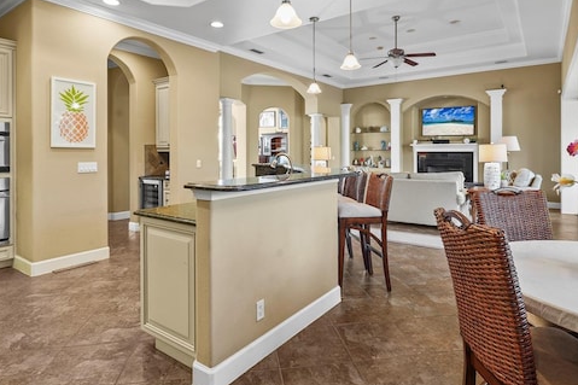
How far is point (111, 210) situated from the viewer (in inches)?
252

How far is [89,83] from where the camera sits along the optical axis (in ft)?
12.9

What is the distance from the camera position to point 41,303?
9.84 ft

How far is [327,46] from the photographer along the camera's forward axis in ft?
22.1

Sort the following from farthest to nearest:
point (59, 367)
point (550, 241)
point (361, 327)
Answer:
1. point (361, 327)
2. point (59, 367)
3. point (550, 241)

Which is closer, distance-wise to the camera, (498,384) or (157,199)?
(498,384)

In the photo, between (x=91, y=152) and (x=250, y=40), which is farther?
(x=250, y=40)

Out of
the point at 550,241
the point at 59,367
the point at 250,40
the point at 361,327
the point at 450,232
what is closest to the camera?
the point at 450,232

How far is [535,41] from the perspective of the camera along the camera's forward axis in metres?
5.93

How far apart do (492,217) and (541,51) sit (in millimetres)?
6330

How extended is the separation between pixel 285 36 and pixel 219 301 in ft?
17.2

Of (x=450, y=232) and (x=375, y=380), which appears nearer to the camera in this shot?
(x=450, y=232)

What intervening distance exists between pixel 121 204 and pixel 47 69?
3298mm

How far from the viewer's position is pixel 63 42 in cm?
370

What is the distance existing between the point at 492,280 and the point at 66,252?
4.12 meters

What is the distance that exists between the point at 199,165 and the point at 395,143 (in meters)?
5.45

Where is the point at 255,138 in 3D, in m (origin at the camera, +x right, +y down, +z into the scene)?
(-0.91, -1.49, 9.65)

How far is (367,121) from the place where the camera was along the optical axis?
390 inches

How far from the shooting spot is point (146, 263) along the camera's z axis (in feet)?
7.12

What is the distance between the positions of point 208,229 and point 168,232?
14.3 inches

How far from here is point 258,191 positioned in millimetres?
2065

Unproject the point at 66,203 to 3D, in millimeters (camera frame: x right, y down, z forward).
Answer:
(-2366, 106, 3876)

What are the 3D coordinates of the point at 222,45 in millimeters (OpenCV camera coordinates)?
(-1027, -2289, 5439)
